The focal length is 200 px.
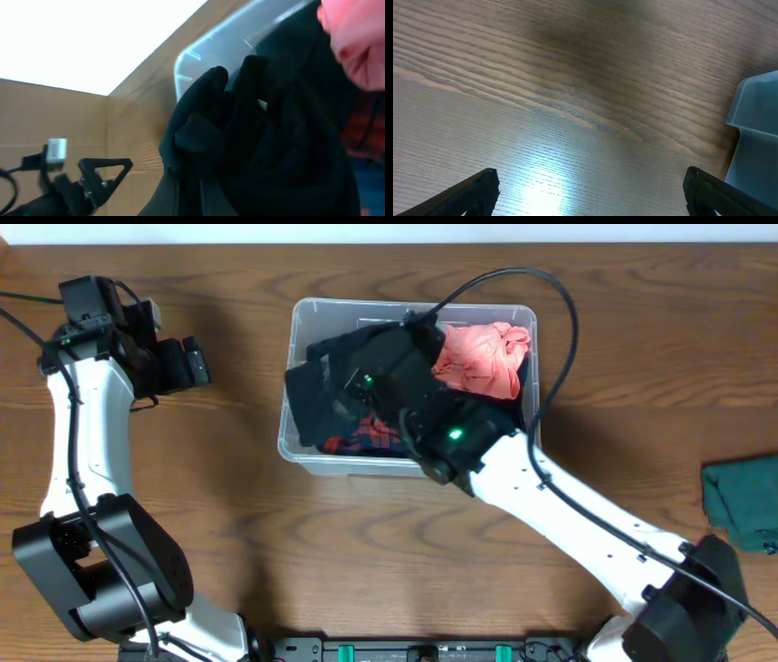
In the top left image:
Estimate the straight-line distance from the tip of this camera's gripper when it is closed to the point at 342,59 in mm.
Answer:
134

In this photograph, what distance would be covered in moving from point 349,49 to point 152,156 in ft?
1.612

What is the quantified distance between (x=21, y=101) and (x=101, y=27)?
0.422 meters

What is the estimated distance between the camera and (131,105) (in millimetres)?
671

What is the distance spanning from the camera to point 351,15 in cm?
13.3

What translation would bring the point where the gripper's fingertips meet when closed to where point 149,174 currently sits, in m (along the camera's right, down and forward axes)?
(-0.114, 0.153, 0.443)

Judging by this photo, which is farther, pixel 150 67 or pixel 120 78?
pixel 120 78

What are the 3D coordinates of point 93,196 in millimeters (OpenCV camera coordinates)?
(-123, 113, 244)

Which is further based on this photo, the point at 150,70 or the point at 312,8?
the point at 150,70

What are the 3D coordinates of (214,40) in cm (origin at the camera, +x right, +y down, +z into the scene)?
(3.0, -8.6, 25.0)

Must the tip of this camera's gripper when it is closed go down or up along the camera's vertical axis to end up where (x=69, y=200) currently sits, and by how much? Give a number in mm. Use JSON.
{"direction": "down", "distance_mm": 82}

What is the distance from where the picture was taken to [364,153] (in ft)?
0.482

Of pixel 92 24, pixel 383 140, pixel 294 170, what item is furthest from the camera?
pixel 92 24

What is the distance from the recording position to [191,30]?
1.598ft

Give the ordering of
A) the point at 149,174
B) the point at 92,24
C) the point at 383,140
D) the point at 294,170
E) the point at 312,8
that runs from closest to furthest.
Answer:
the point at 294,170
the point at 383,140
the point at 312,8
the point at 92,24
the point at 149,174

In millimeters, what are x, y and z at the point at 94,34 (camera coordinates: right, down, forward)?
(-252, -190, 505)

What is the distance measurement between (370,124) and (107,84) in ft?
2.534

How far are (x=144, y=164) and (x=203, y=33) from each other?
0.391 meters

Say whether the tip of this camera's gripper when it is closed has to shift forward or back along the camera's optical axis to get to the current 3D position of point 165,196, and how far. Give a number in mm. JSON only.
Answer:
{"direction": "back", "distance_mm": 33}

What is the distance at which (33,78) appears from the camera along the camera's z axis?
0.659 meters

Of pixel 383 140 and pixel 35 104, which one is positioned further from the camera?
pixel 35 104

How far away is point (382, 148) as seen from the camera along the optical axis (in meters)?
0.140

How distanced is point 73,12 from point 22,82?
1.364 ft

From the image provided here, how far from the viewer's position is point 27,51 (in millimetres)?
535

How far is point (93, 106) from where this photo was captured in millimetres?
792

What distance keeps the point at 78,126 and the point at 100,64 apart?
0.892 ft

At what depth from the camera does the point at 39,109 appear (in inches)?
26.59
